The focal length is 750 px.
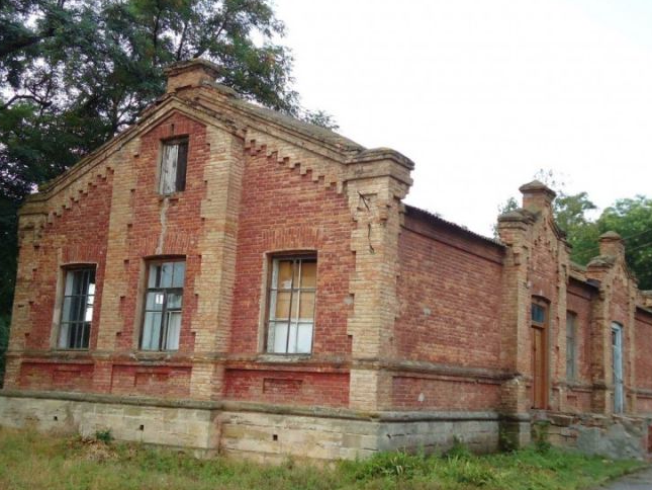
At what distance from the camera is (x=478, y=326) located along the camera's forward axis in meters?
15.2

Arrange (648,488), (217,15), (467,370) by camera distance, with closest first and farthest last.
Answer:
(648,488), (467,370), (217,15)

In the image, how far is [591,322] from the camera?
850 inches

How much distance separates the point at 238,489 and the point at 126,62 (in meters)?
14.0

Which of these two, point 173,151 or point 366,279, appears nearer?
point 366,279

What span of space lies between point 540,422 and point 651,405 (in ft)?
41.7

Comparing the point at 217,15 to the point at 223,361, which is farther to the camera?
the point at 217,15

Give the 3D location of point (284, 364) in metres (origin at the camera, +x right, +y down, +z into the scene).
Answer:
(-0.72, 2.10, 13.09)

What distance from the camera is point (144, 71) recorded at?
21530mm

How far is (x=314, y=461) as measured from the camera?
12219 mm

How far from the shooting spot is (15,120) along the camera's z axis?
21.2 m

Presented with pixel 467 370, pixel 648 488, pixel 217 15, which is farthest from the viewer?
pixel 217 15

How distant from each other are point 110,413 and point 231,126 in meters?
6.13

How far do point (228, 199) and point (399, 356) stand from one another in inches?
173

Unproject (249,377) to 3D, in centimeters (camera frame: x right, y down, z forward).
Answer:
(-139, 238, 1351)

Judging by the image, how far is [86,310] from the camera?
16447mm

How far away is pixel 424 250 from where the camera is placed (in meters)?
13.8

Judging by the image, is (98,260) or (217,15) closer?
(98,260)

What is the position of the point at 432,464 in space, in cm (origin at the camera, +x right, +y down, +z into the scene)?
(166, 342, 1163)

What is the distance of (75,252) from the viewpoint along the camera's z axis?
1654 centimetres

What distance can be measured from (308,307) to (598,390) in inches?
457

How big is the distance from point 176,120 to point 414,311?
641cm

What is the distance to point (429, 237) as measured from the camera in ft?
45.6
